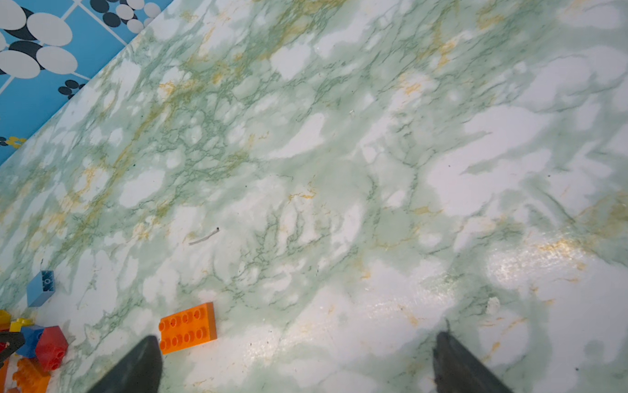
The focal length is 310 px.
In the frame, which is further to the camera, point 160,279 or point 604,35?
point 160,279

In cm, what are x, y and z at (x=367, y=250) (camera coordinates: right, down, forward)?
(4.1, 3.8, 24.7)

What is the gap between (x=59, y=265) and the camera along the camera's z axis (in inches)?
15.56

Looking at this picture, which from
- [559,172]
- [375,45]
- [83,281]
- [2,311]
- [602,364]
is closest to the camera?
[602,364]

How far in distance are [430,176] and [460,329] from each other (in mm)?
99

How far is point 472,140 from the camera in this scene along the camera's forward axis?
0.235 meters

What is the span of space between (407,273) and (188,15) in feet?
1.334

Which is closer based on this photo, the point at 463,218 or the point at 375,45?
the point at 463,218

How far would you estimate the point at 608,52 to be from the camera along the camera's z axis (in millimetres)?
214

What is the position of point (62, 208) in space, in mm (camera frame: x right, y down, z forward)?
(-368, 16, 420)

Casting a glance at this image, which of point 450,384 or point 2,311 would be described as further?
point 2,311

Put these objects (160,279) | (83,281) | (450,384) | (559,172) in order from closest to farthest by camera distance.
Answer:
(450,384)
(559,172)
(160,279)
(83,281)

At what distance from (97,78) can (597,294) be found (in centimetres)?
62.4

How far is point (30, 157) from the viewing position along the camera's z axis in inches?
19.49

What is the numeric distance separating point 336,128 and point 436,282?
0.140m

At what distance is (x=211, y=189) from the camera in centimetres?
31.8

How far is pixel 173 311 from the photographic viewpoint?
306mm

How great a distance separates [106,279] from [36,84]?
412mm

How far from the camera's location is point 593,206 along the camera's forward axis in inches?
7.97

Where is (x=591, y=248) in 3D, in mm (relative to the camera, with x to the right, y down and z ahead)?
(163, 28, 199)

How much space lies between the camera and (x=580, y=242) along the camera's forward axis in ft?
0.661

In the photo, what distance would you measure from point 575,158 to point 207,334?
305 millimetres

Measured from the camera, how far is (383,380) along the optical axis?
0.743ft
